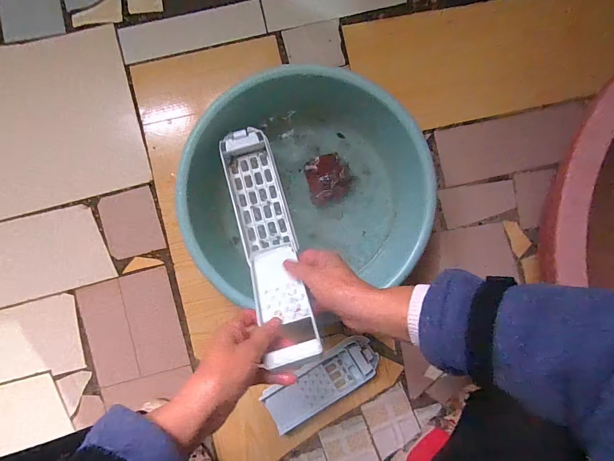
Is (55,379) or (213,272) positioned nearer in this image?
(213,272)

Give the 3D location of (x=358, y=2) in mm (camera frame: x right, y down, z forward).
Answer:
(84, -373, 558)

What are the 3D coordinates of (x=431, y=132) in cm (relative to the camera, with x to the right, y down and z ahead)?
(20.4, -16.1, 55.9)

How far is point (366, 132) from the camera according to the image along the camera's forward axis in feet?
1.739

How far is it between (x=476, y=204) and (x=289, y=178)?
313 mm

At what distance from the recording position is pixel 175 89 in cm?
56.7

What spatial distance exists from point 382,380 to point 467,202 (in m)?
0.324

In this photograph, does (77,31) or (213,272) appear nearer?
(213,272)

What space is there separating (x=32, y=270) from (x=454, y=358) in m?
0.627

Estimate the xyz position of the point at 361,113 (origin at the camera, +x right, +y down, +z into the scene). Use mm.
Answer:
(85, -180, 525)

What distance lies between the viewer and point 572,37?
1.780 feet

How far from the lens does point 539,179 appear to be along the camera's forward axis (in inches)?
21.36

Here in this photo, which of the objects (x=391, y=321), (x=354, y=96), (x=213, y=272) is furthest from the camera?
(x=354, y=96)

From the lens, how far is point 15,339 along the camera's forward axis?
546 mm

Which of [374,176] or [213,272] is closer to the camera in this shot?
[213,272]

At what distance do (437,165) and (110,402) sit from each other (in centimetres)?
65.6

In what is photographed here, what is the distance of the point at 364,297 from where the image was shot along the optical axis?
0.329m

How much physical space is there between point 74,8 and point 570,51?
805mm

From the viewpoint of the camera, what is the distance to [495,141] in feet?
1.844

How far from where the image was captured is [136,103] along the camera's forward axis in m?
0.555

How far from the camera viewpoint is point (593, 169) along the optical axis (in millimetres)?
399

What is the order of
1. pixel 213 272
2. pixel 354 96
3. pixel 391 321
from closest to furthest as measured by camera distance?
pixel 391 321, pixel 213 272, pixel 354 96

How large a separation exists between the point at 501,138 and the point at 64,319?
0.769 metres
